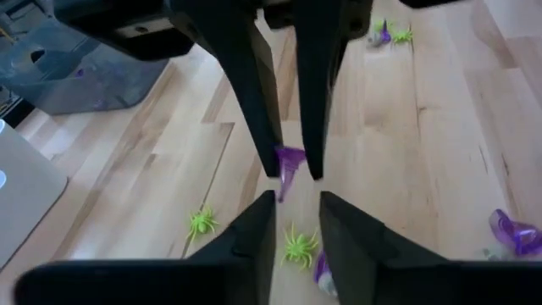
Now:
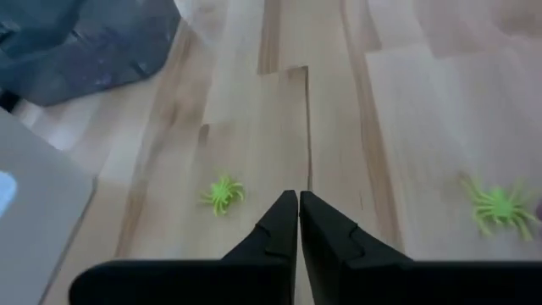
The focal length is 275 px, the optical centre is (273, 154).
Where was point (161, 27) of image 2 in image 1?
[147, 70]
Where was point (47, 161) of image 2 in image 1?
[34, 164]
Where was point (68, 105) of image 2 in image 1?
[69, 117]
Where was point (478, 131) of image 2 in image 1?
[312, 195]
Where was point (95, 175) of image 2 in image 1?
[69, 177]
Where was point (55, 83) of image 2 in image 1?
[62, 100]
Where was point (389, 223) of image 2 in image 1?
hidden
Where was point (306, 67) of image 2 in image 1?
[233, 123]
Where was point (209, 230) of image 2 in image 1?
[128, 230]
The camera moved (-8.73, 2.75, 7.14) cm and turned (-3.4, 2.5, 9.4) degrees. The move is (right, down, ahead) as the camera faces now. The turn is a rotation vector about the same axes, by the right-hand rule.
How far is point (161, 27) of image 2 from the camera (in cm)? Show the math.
Match in image 1: (147, 70)
Lens distortion: small
Without the rotation = (147, 70) rotated by (3.4, -2.5, -9.4) degrees = (116, 74)
Disparity in y = 74 - 27 = 47 px
Pixels from centre = 74 - 154 = -80 px
Depth = (focal length · move down - pixels from centre · move ahead) / disparity = (275 · 2.75 - (-80) · 7.14) / 47 = (756.25 - (-571.2)) / 47 = 1327.45 / 47 = 28.2 cm
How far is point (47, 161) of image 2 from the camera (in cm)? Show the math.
Match in image 1: (34, 164)
Lens distortion: small
Without the rotation = (34, 164) rotated by (3.4, -2.5, -9.4) degrees = (17, 189)
Disparity in x = 17 - 47 = -30 px
Pixels from centre = 17 - 273 = -256 px
Depth = (focal length · move right - pixels from centre · move ahead) / disparity = (275 · (-8.73) - (-256) · 7.14) / (-30) = (-2400.75 - (-1827.84)) / (-30) = -572.91 / (-30) = 19.1 cm
